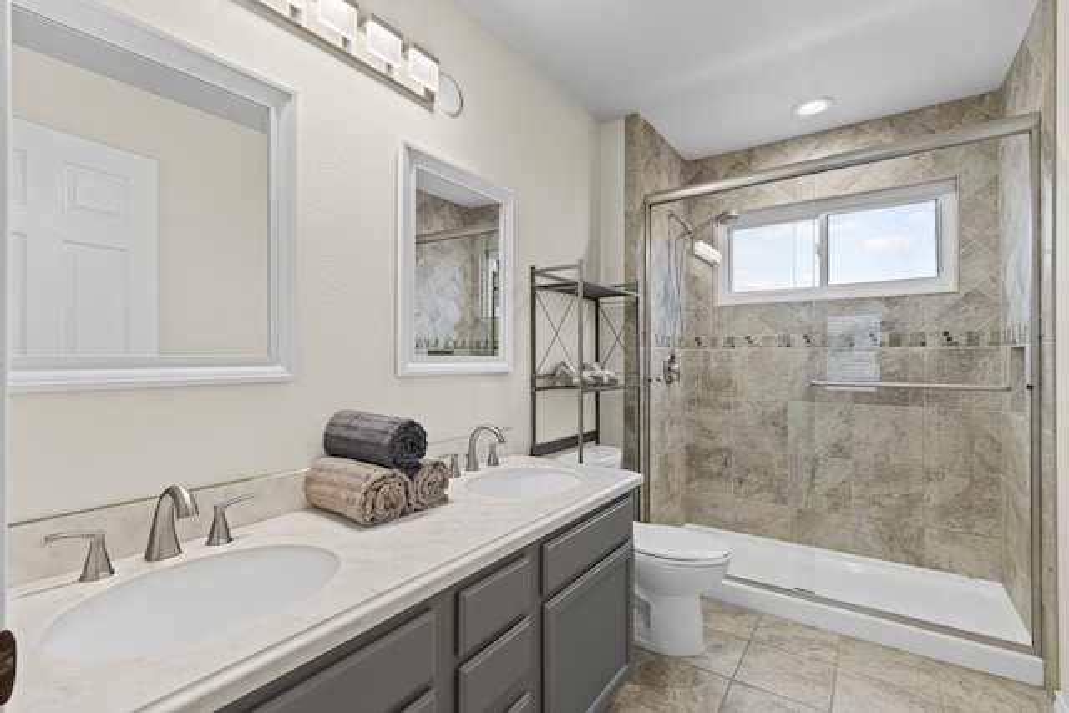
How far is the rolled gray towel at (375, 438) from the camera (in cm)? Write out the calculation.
Edges: (325, 427), (426, 451)
Actual size ≈ 27.3 cm
Size in pixels = √((426 − 325)² + (451 − 427)²) = 104 px
Focal length ≈ 500 px
Depth = focal length × actual size ÷ size in pixels = 500 × 27.3 ÷ 104 = 131.2 cm
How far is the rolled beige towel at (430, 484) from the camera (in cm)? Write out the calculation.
Edges: (427, 458), (427, 509)
Actual size ≈ 13.9 cm
Size in pixels = 509 − 458 = 51 px
Depth = focal length × actual size ÷ size in pixels = 500 × 13.9 ÷ 51 = 136.3 cm
